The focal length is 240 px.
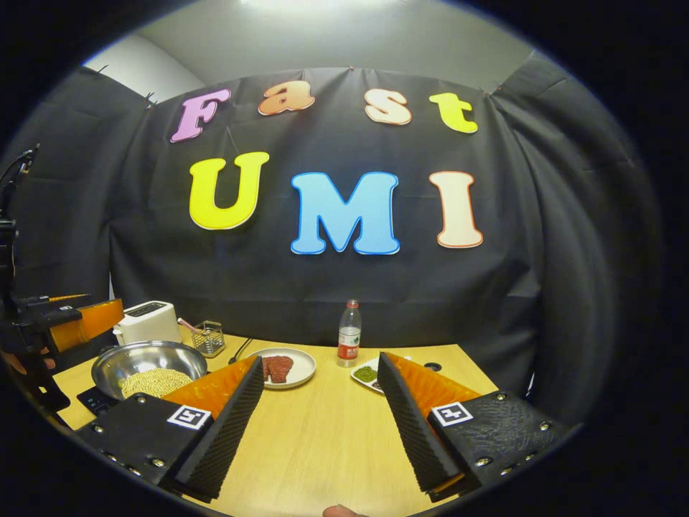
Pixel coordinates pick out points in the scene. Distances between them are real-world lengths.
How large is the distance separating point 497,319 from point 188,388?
2.933 feet

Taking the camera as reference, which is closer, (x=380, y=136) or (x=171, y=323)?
(x=171, y=323)

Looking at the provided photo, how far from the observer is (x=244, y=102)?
701mm

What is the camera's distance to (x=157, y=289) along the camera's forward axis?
734 mm

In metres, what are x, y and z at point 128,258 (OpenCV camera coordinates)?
(-0.982, -0.011, 0.703)

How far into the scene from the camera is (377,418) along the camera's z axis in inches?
14.66

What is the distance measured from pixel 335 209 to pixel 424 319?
0.501m

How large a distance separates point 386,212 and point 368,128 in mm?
362

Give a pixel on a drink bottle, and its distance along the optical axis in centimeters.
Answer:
(349, 336), 59.2 centimeters

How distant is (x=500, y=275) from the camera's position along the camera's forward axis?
26.57 inches

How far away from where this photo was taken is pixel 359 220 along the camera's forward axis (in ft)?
2.346

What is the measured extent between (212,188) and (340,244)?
1.757 ft

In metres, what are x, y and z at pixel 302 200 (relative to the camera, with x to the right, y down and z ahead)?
(-0.133, -0.214, 0.715)

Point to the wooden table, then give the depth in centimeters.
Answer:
(323,431), 33.1 centimeters

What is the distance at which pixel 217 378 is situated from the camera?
0.098 meters

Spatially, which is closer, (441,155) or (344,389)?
(344,389)

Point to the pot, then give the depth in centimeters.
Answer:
(147, 362), 33.9 centimeters

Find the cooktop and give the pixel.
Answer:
[95, 399]

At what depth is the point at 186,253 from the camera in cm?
73.1

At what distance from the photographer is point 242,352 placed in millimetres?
621
